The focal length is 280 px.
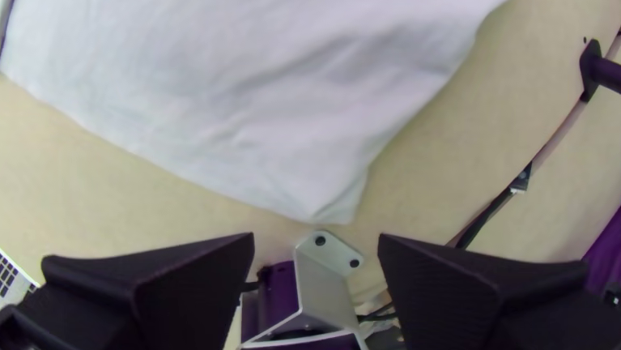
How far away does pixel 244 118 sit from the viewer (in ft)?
0.486

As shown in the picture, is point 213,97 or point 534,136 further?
point 534,136

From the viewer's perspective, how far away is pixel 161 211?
0.171 meters

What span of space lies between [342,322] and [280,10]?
191 millimetres

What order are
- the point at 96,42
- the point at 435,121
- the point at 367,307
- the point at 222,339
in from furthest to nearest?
the point at 367,307 → the point at 435,121 → the point at 96,42 → the point at 222,339

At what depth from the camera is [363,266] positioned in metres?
0.220

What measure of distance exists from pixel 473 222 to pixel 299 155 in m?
0.166

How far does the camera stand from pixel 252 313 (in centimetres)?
18.6

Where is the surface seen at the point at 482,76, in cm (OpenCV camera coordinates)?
(11.2, -6.4, 15.0)

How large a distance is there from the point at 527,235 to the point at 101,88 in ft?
1.339

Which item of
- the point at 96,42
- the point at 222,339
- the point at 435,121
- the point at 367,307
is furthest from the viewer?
the point at 367,307

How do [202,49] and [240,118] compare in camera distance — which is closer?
[202,49]

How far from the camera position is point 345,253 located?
20.6cm

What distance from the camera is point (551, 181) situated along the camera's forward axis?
0.683 ft

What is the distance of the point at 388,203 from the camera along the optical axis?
189 millimetres

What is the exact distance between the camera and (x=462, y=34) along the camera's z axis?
134 mm

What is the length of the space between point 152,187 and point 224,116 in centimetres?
7.0

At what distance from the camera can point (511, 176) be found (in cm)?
19.5

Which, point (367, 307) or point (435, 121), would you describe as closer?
point (435, 121)

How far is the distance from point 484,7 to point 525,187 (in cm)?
16.3

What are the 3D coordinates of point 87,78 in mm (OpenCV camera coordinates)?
(-133, -56, 119)

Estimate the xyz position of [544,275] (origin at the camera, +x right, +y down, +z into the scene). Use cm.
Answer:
(5.1, 2.2, 4.2)

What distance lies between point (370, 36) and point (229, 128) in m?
0.092
